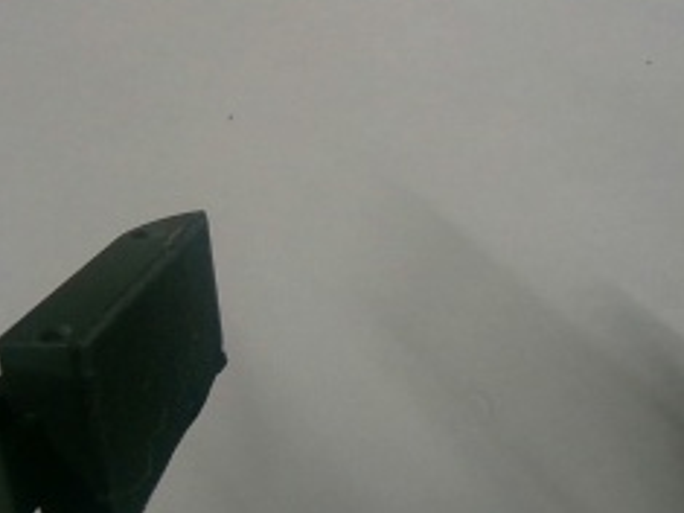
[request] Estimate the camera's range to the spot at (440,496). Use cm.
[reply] It's about 12 centimetres away.
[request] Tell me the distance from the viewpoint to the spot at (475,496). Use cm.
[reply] The camera is 12 centimetres from the spot at (475,496).
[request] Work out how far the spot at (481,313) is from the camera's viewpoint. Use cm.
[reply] The spot at (481,313) sits about 13 centimetres away.
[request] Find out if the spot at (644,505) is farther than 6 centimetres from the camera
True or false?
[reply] True
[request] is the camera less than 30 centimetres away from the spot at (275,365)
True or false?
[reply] True
